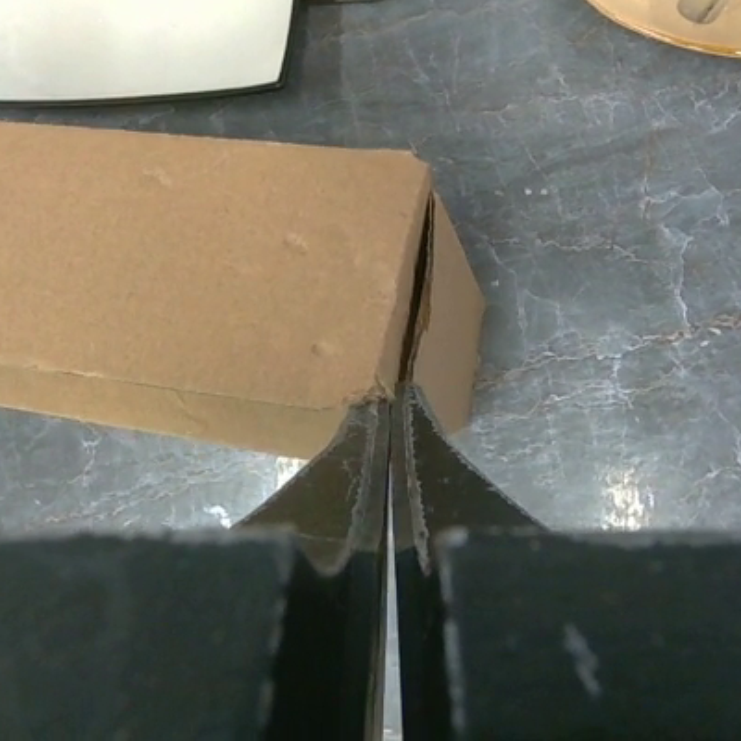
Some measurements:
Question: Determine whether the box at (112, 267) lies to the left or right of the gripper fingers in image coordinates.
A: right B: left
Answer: B

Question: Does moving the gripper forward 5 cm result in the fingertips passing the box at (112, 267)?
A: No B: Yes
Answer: B

